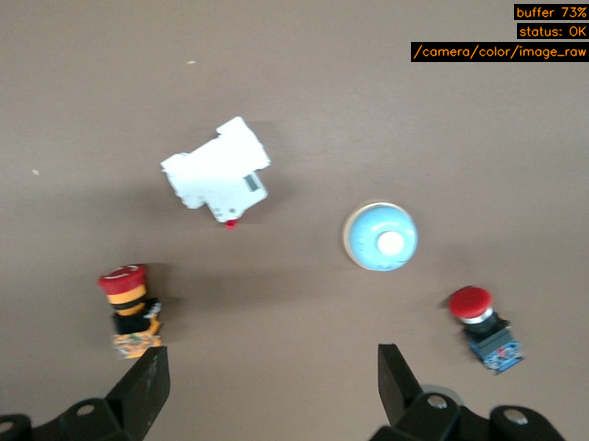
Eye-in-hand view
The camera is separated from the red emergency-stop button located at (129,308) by 0.305 m.
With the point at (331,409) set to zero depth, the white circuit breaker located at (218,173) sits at -0.074 m.
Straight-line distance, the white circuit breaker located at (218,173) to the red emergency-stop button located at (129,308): 0.141 m.
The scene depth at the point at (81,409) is 0.102 m.
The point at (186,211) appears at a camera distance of 0.322 m.
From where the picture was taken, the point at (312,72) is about 0.309 m away.
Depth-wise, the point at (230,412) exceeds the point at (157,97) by 0.048 m.
